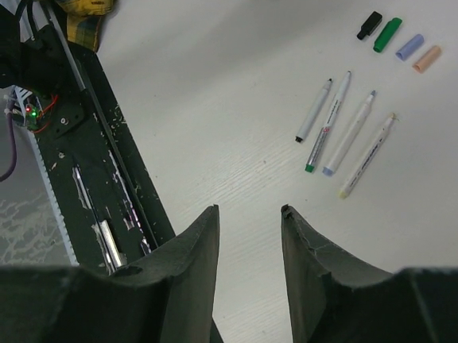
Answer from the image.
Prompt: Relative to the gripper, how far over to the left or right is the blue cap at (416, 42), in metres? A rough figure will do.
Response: right: 0.19 metres

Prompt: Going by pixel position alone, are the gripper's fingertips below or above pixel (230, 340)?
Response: above

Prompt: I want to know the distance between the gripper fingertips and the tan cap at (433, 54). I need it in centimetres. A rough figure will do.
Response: approximately 32 centimetres

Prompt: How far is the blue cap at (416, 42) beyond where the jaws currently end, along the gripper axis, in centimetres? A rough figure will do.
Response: approximately 25 centimetres

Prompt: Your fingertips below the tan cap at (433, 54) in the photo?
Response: yes

